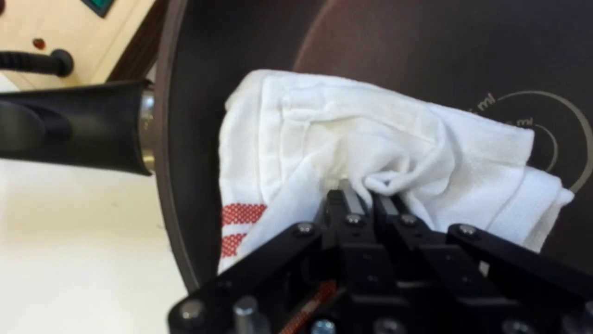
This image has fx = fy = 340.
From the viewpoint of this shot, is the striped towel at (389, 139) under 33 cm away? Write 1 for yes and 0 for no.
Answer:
1
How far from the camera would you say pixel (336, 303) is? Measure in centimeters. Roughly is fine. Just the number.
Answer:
8
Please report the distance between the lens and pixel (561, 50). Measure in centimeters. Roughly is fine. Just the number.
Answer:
15
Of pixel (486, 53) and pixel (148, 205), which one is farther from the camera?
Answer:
pixel (148, 205)
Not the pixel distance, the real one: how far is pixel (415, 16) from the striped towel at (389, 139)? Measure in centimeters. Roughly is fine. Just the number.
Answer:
6
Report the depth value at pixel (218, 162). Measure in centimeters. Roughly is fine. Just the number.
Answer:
16
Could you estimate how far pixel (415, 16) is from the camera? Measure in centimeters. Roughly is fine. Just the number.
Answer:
16
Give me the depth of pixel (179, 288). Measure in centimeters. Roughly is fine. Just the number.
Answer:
22
